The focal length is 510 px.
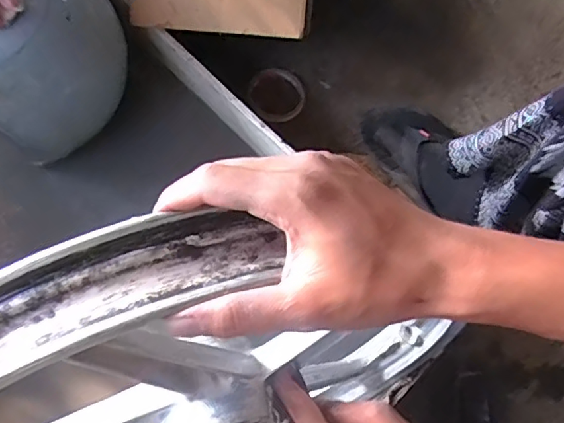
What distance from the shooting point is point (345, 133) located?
0.750 meters

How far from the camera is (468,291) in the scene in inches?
8.74

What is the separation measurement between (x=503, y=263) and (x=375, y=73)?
1.924 ft

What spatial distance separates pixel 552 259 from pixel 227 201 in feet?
0.473

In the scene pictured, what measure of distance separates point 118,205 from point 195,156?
123 mm

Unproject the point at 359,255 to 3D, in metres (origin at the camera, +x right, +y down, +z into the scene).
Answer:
(0.033, 0.019, 0.221)

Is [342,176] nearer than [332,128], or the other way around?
[342,176]

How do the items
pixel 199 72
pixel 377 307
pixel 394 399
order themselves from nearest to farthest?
pixel 377 307, pixel 394 399, pixel 199 72

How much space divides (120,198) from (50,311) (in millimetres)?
463

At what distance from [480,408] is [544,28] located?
23.04 inches

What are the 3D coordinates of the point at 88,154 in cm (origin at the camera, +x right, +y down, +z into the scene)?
(-25.8, -7.5, 68.3)

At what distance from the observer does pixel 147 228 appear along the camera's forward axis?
24.5cm

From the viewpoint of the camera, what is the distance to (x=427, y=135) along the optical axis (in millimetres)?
699

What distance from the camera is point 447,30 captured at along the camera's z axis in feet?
2.581

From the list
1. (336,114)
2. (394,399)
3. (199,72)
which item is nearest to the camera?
(394,399)

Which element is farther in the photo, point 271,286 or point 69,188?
point 69,188

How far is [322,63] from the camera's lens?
773mm

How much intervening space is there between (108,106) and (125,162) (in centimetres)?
7.7

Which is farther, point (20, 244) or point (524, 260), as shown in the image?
point (20, 244)

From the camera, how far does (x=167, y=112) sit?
71.3 centimetres

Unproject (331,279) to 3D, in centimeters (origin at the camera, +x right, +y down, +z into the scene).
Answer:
(2.1, 2.9, 22.0)

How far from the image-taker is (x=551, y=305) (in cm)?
21.6

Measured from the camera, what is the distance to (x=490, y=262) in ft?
0.735
